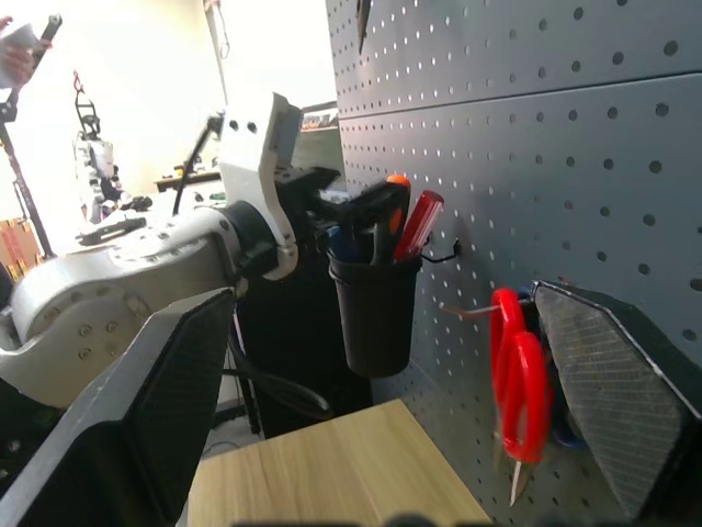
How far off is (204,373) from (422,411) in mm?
533

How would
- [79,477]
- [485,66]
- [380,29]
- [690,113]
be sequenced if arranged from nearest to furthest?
[79,477], [690,113], [485,66], [380,29]

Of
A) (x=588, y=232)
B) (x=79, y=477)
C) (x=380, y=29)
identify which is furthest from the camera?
(x=380, y=29)

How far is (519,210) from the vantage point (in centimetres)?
29.7

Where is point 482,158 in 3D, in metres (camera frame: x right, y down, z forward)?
(0.103, -0.080, 0.326)

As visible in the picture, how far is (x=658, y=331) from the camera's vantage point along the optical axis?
0.242 feet

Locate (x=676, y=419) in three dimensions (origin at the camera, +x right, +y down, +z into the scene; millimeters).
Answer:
(47, 22, 61)

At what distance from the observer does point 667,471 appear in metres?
0.063

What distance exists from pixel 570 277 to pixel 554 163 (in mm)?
70

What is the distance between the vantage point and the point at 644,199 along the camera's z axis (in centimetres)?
20.8

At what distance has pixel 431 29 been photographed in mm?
358

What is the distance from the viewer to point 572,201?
0.250 meters

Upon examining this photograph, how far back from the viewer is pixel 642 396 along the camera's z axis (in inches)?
2.66

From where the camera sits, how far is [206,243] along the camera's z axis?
0.236m

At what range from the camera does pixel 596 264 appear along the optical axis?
24.3 centimetres

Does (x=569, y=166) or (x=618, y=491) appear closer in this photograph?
(x=618, y=491)

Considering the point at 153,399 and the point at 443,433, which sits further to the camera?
the point at 443,433

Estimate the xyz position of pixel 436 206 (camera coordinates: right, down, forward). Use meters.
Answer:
(0.067, -0.042, 0.320)

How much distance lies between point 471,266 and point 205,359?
319 millimetres

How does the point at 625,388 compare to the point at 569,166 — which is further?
the point at 569,166

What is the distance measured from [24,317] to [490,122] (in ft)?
0.982

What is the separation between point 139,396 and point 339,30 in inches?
24.29

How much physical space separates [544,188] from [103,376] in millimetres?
266
